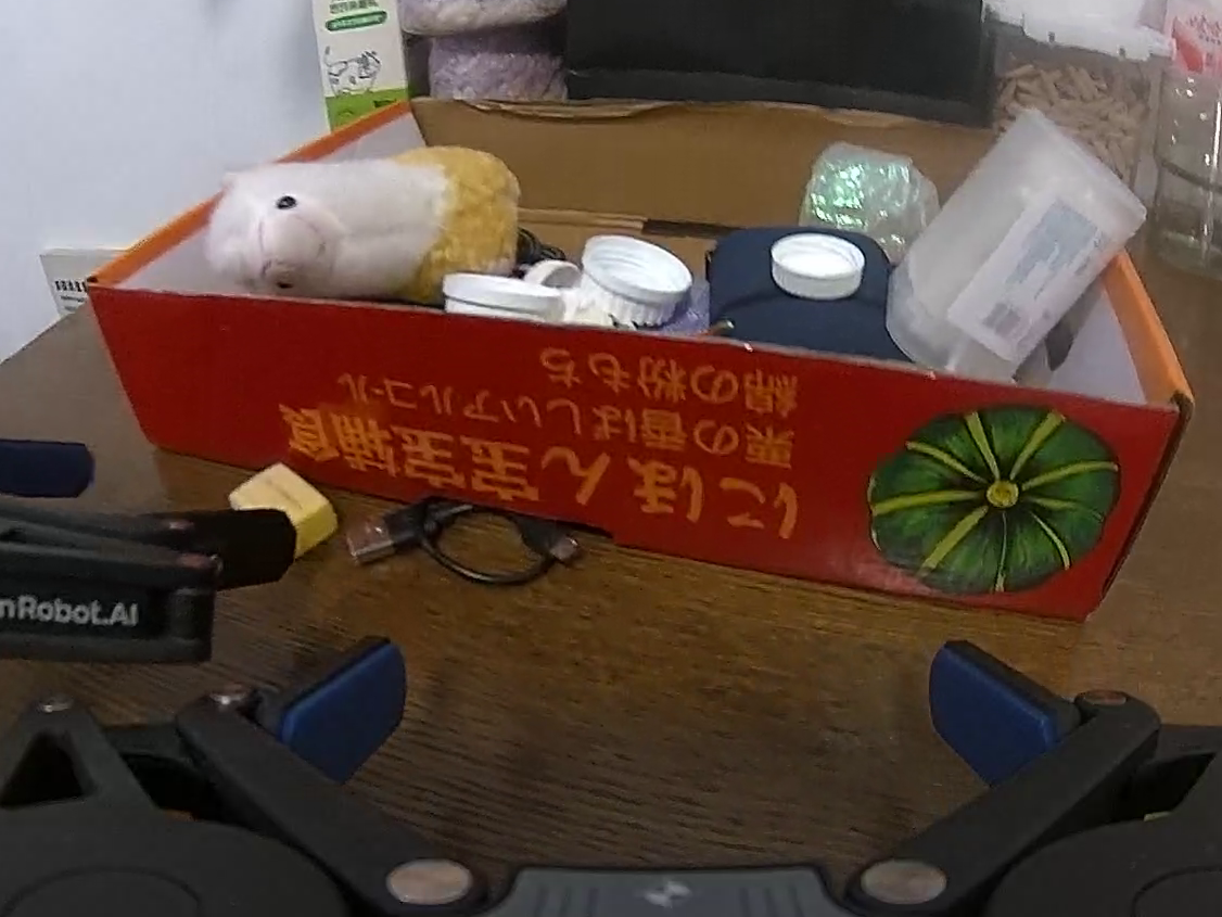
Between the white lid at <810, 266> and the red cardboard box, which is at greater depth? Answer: the white lid
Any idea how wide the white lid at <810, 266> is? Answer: 3.0 cm
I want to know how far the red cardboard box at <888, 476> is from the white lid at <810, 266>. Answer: 9.8 cm
